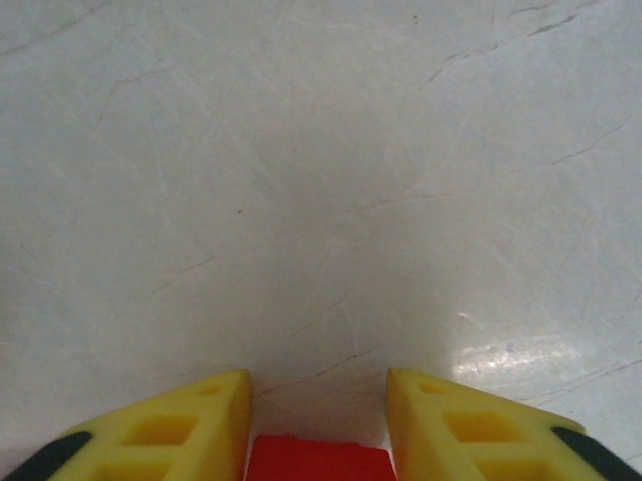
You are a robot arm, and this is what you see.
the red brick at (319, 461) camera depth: 9.2 centimetres
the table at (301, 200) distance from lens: 8.6 centimetres
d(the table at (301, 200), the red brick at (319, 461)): 6.1 centimetres
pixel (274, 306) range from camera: 9.0 centimetres
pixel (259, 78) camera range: 8.2 centimetres
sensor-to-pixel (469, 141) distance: 8.4 centimetres
